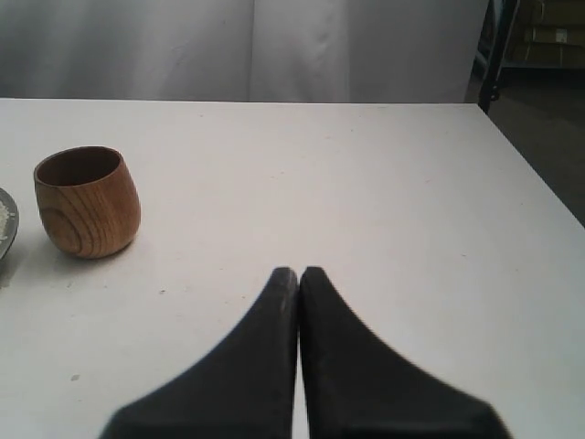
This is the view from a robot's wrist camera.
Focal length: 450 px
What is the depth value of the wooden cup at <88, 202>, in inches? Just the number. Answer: 13.7
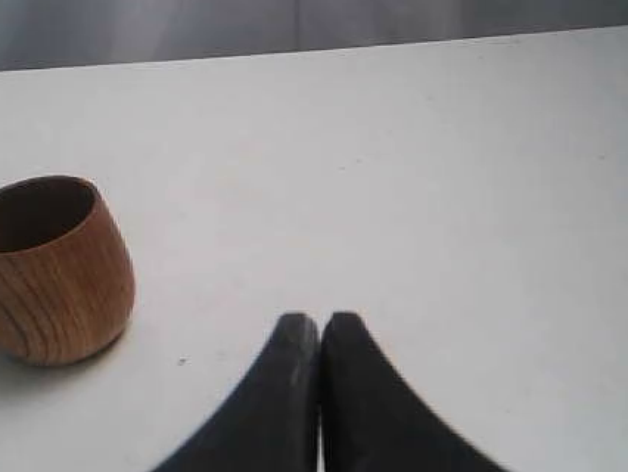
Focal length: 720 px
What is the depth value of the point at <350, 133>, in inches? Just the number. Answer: 21.7
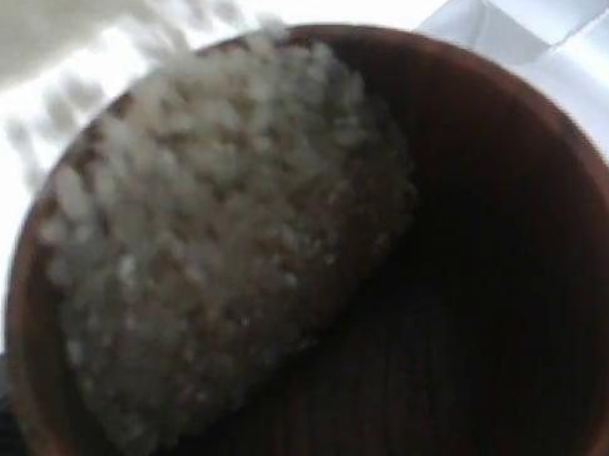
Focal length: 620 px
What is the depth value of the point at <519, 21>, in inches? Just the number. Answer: 24.7
